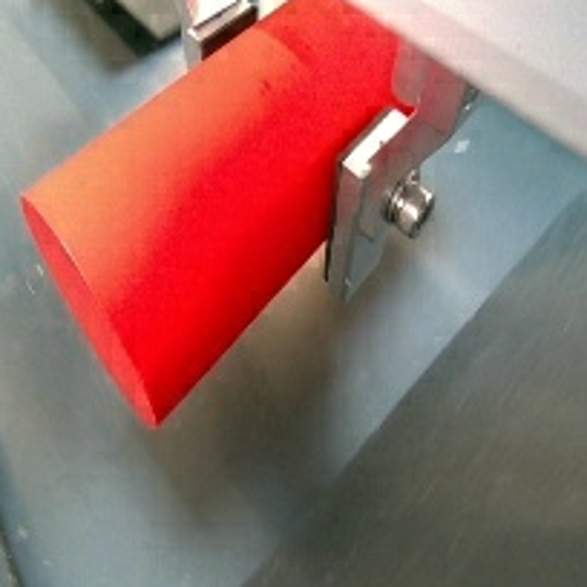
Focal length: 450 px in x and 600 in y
Q1. Does the spot at column 579, row 499 lie farther from the camera than the spot at column 223, row 99? Return a boolean.
A1. false

Q2. Report the depth value at the spot at column 197, row 476. Roughly is fine.
A2. 0.15 m

Q3. Please report the distance between the lens and the spot at column 453, row 481. Roughly is fine.
A3. 0.11 m

Q4. How far away from the viewer does the spot at column 271, row 470 sit? Roughly is fine.
A4. 0.15 m

Q5. Find the distance between the spot at column 73, row 479 and the camera. Roughly is fine.
A5. 0.15 m

Q6. Report the depth value at the spot at column 346, row 525. Roughly is fine.
A6. 0.12 m

Q7. How far is it from the spot at column 579, row 499 over to the spot at column 223, row 99? Roughly is fine.
A7. 0.11 m

